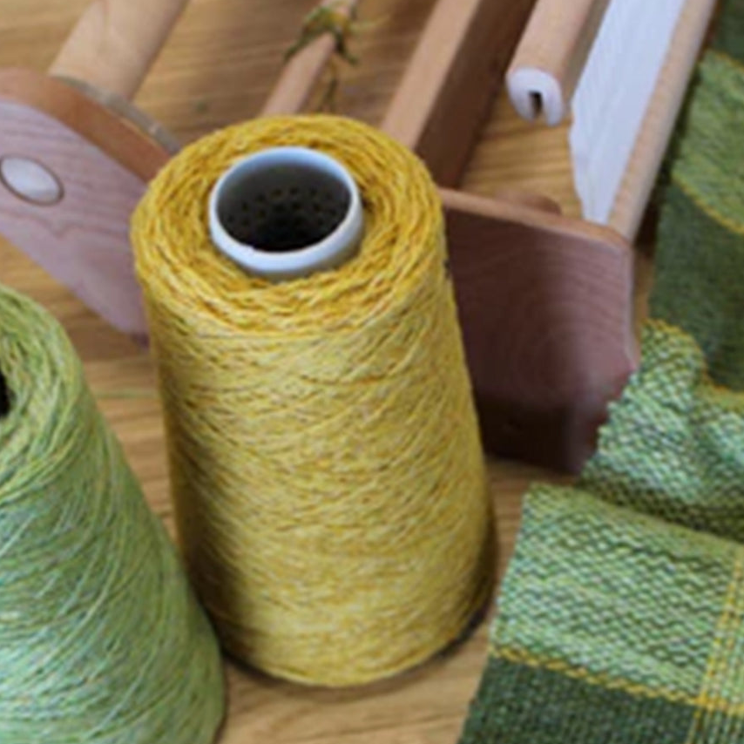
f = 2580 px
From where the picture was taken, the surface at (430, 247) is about 76.1 cm away.
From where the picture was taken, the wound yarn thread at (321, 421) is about 77.3 cm away.
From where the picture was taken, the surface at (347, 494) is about 80.4 cm away.
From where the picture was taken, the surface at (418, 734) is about 89.2 cm away.
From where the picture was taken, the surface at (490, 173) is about 98.8 cm away.
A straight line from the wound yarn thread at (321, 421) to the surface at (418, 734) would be 16.1 cm long.
